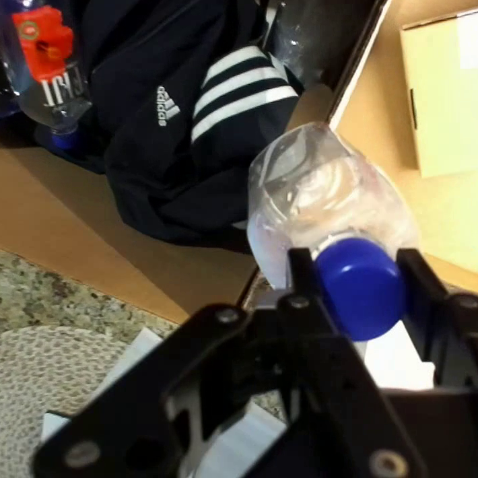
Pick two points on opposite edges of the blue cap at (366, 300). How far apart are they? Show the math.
True size ≈ 3.2 cm
Edges: (347, 239), (378, 336)
Apparent size = √((378 − 347)² + (336 − 239)²) = 102 px
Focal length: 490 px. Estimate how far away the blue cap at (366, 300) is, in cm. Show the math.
Distance = focal length × true size ÷ apparent size = 490 × 3.2 ÷ 102 = 15.4 cm
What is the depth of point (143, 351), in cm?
56.8
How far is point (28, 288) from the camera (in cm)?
56.7
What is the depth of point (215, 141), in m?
0.424
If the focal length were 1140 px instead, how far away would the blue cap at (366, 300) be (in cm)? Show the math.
Distance = focal length × true size ÷ apparent size = 1140 × 3.2 ÷ 102 = 35.8 cm
